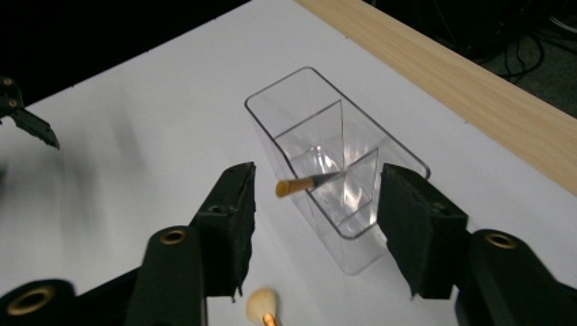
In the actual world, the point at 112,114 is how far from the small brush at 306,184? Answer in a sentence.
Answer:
The small brush at 306,184 lies at a distance from the point at 112,114 of about 35.3 centimeters.
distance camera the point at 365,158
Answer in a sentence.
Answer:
The point at 365,158 has a depth from the camera of 19.9 centimeters.
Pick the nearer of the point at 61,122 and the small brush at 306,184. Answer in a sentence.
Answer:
Looking at the point at 61,122 and the small brush at 306,184, the camera sits closer to the small brush at 306,184.
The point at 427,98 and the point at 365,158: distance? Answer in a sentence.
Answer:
Between the point at 427,98 and the point at 365,158, the distance is 17.6 centimeters.
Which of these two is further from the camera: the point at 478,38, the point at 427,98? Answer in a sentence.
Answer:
Comparing the point at 427,98 and the point at 478,38, the more distant object is the point at 478,38.
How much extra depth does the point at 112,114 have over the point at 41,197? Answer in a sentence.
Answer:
Compared with the point at 41,197, the point at 112,114 is farther from the lens by 6.1 centimeters.
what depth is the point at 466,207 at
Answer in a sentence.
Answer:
From the viewpoint of this photo, the point at 466,207 is 25.1 centimeters away.
